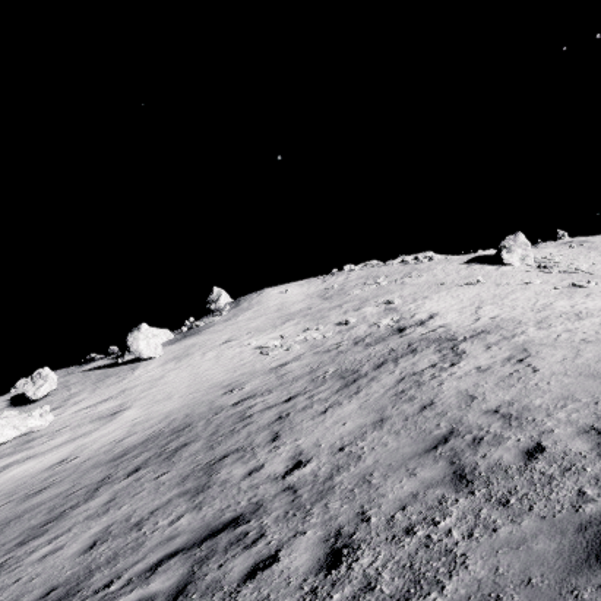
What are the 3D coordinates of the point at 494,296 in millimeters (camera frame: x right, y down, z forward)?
(13830, -211, 32025)

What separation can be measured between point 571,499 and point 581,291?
28.7 m

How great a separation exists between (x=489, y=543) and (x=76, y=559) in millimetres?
7556

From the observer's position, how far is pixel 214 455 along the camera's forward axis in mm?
11911

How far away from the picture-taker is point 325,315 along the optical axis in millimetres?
36870

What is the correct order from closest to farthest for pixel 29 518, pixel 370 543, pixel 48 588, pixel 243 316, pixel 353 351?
pixel 370 543, pixel 48 588, pixel 29 518, pixel 353 351, pixel 243 316

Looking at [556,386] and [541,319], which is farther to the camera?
[541,319]

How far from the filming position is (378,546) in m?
5.23

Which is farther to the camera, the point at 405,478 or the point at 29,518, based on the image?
the point at 29,518

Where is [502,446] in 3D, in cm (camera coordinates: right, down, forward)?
(318, 231, 684)

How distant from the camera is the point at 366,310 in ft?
116

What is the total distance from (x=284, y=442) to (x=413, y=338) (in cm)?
1174

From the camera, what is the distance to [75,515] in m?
11.1

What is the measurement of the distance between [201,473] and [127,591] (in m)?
4.50

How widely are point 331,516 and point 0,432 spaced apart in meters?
21.1

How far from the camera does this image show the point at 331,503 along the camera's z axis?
22.7ft

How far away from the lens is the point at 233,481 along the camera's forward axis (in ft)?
31.5

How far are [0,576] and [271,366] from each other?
16303 mm

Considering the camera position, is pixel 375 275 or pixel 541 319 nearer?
pixel 541 319

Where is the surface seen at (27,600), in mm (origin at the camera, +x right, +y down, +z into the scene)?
(-4346, 4834, 7512)

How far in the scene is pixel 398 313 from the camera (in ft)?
104

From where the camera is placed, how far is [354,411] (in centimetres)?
1176

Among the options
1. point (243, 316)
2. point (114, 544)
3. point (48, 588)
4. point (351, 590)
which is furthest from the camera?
point (243, 316)
